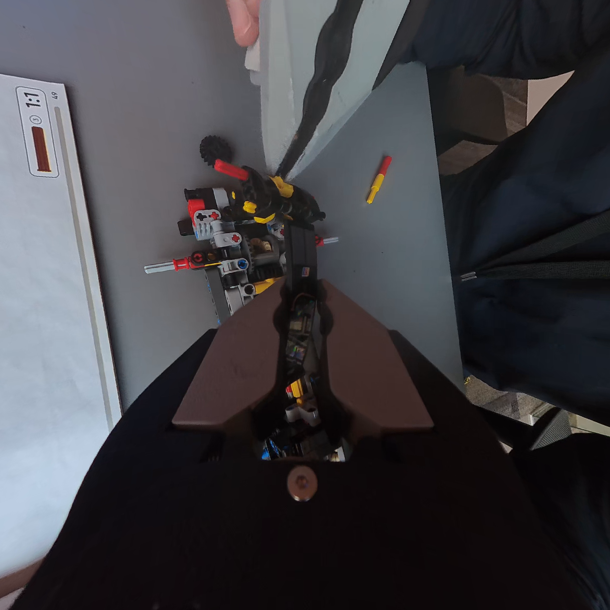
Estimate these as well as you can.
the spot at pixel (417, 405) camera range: 6.9cm.
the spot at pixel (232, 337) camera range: 9.1cm.
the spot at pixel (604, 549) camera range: 18.0cm.
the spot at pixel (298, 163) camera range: 12.4cm.
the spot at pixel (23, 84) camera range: 13.4cm.
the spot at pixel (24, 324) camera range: 12.9cm.
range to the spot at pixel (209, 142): 17.3cm.
